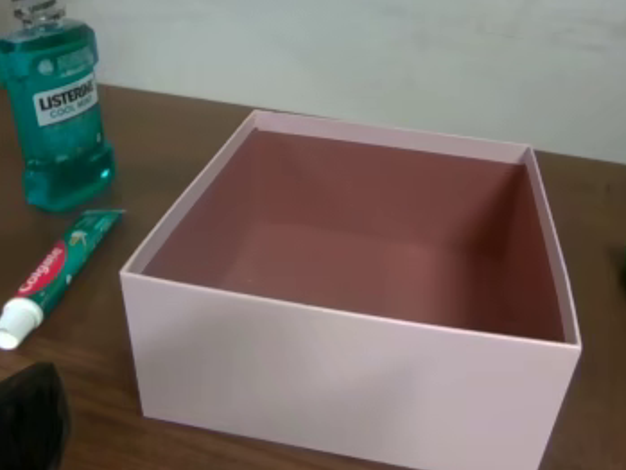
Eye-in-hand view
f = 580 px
(1) Tell me how wide the container @ 318,261 is.
A. 12.3in B. 20.1in C. 32.8in D. 7.5in
Solution: D
(2) Which sits closer to the camera, the teal mouthwash bottle or the toothpaste tube @ 34,300, in this frame?
A. the toothpaste tube B. the teal mouthwash bottle
Solution: A
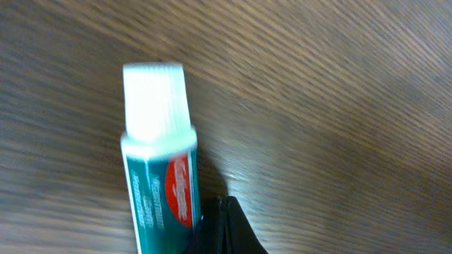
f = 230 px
(3) Tell me how wide the white cap is.
A. 2.4in B. 4.3in C. 0.8in D. 1.4in
Solution: C
